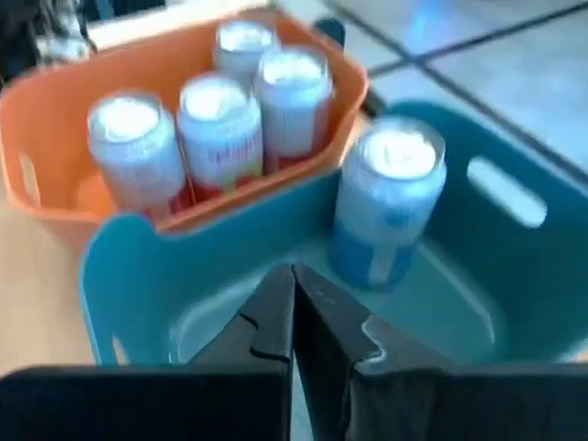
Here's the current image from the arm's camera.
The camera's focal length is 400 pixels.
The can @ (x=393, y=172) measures six centimetres across.
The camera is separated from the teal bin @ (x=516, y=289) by twenty-nine centimetres.
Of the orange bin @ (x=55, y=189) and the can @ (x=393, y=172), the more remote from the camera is the orange bin.
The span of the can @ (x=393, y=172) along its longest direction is thirteen centimetres.
